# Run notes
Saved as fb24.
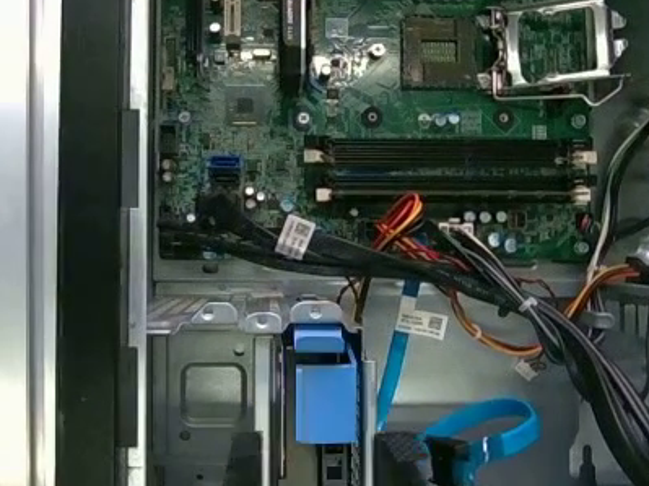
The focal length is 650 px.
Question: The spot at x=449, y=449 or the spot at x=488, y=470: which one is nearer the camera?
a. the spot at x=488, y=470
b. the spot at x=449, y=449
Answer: b

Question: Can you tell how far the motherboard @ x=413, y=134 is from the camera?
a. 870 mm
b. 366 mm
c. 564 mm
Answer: b

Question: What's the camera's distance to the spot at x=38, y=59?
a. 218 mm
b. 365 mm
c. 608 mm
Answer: b

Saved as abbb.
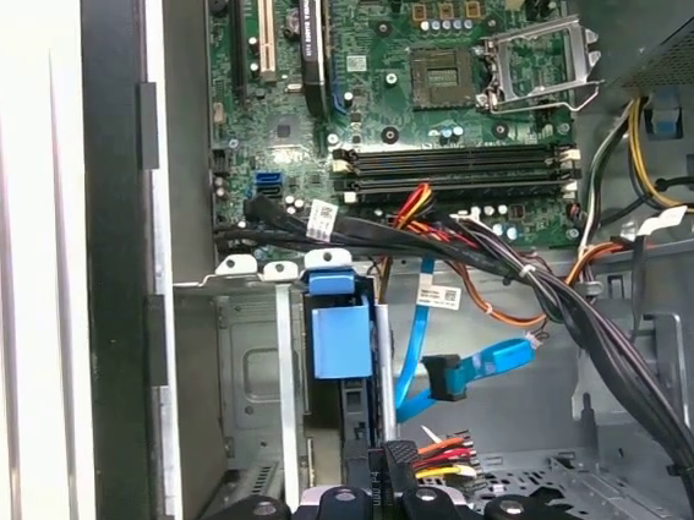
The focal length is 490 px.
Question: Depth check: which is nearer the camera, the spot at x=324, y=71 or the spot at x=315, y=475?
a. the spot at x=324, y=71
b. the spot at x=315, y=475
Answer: b

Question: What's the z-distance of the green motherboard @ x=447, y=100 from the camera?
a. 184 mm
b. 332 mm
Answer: b

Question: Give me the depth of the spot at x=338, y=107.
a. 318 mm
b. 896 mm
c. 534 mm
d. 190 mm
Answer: a

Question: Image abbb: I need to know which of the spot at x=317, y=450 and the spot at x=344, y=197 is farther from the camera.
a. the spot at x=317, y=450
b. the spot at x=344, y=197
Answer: b

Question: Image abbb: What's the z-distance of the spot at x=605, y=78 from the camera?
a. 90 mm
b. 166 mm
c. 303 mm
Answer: c

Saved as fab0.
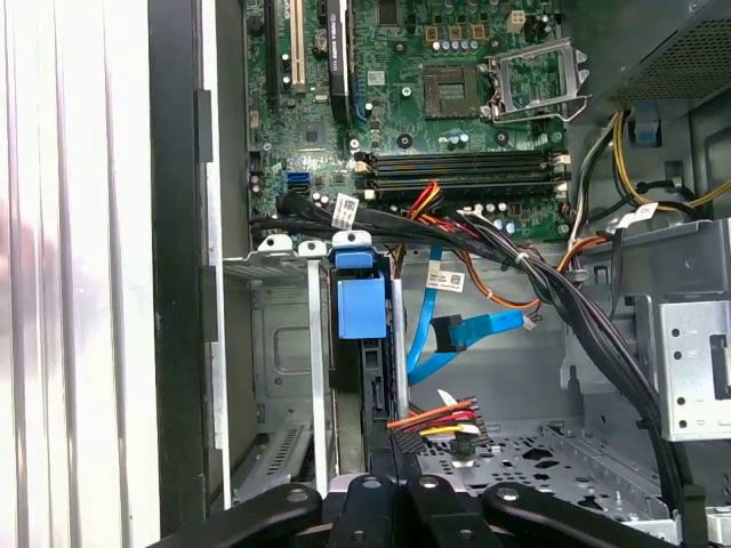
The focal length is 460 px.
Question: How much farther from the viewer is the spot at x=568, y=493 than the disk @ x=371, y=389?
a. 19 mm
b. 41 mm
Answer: b

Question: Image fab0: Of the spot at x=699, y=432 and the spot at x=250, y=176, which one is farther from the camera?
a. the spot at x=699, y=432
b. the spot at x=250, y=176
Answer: b

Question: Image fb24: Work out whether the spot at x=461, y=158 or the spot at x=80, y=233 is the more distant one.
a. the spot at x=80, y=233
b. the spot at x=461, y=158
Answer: b

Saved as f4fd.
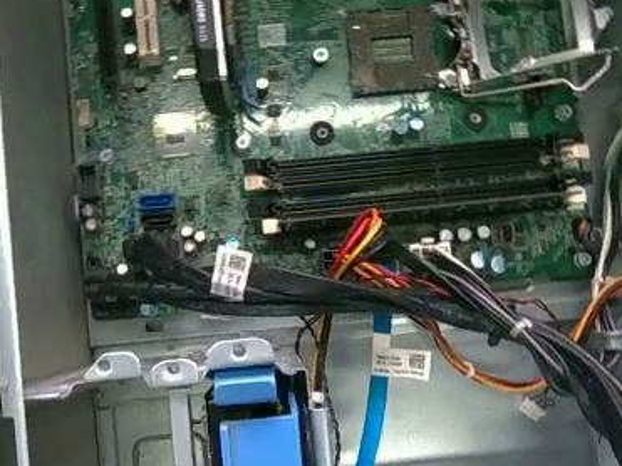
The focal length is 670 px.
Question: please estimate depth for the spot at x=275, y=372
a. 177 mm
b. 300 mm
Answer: a

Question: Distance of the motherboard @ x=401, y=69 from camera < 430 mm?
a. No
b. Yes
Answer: b

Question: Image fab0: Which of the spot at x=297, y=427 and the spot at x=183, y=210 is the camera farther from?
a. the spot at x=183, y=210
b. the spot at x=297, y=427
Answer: b

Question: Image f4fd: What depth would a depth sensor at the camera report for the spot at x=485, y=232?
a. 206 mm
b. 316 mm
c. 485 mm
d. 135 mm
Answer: b

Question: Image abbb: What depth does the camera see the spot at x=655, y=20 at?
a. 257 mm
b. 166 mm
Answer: a

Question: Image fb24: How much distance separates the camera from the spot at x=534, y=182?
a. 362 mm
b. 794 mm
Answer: a

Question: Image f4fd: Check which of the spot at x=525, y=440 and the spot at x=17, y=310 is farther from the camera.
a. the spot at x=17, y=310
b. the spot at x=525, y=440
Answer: b

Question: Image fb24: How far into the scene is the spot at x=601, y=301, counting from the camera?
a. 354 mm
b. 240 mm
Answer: a

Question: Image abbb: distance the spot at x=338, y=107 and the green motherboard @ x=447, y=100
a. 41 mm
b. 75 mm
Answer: b

